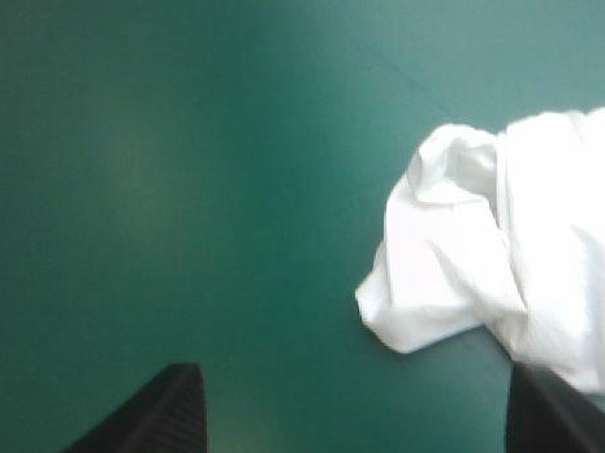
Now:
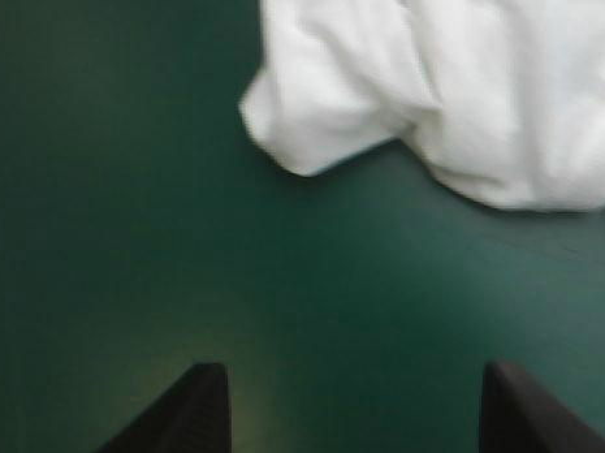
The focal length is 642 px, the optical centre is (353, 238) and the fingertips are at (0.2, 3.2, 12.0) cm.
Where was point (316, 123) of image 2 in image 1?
[419, 313]
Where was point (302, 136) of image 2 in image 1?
[406, 322]
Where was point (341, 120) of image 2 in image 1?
[440, 312]
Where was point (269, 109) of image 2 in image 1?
[380, 300]
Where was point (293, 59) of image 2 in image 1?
[404, 263]
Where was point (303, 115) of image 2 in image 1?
[409, 306]
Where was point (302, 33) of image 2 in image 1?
[414, 243]
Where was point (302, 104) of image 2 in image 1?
[408, 298]
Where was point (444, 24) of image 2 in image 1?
[532, 247]
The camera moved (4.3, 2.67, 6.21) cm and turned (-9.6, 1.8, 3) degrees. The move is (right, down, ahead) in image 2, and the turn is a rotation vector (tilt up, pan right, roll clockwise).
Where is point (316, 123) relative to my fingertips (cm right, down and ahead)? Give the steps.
In image 1: (419, 313)
Lens distortion: small
With the camera's turn undone = (419, 313) rotated by (9.6, -1.8, -3) degrees = (399, 202)
Shift in x = 399 − 316 = 83 px
Pixels from centre = 399 − 353 = 46 px
Depth = (focal length × move right − pixels from centre × move ahead) / shift = (642 × 4.3 − 46 × 6.21) / 83 = (2760.6 − 285.66) / 83 = 2474.94 / 83 = 29.8 cm
Right of the camera = (x − centre x) × depth / focal length = (316 − 353) × 29.8 / 642 = -1.7 cm
Down from the camera = (y − centre y) × depth / focal length = (123 − 238) × 29.8 / 642 = -5.3 cm
Offset = (right, down, depth) − fingertips = (-1.7, -5.3, 29.8) − (0.2, 3.2, 12.0) = (-1.9, -8.5, 17.8) cm
Would closing now pinch that exact spot? no
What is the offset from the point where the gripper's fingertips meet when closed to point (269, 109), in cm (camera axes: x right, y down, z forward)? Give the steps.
In image 1: (380, 300)
Lens distortion: small
With the camera's turn undone = (380, 300) rotated by (9.6, -1.8, -3) degrees = (360, 191)
Shift in x = 360 − 269 = 91 px
Pixels from centre = 360 − 353 = 7 px
Depth = (focal length × move right − pixels from centre × move ahead) / shift = (642 × 4.3 − 7 × 6.21) / 91 = (2760.6 − 43.47) / 91 = 2717.13 / 91 = 29.9 cm
Right of the camera = (x − centre x) × depth / focal length = (269 − 353) × 29.9 / 642 = -3.9 cm
Down from the camera = (y − centre y) × depth / focal length = (109 − 238) × 29.9 / 642 = -6.0 cm
Offset = (right, down, depth) − fingertips = (-3.9, -6.0, 29.9) − (0.2, 3.2, 12.0) = (-4.1, -9.2, 17.9) cm
Would closing now pinch that exact spot? no
